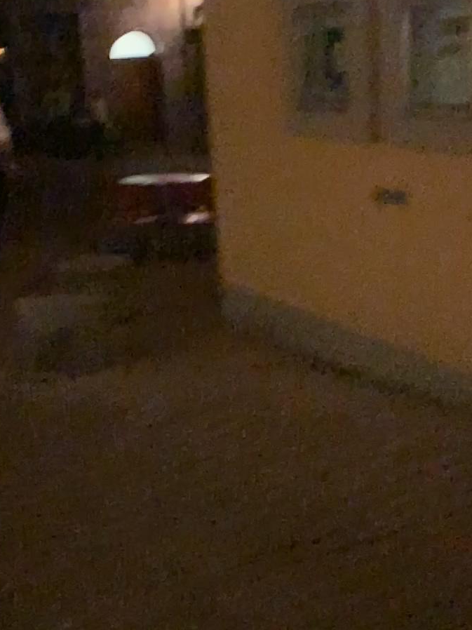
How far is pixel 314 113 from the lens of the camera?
4778 mm

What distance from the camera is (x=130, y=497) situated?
4.00m

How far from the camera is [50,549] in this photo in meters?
3.57

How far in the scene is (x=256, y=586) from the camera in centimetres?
326

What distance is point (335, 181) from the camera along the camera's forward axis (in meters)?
4.83

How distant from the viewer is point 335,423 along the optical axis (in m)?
4.59

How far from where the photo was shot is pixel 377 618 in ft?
9.97

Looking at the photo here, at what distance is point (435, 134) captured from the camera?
13.7 feet

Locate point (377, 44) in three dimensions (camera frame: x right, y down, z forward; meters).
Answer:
(0.54, -1.03, 4.30)

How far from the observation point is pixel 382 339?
4802mm
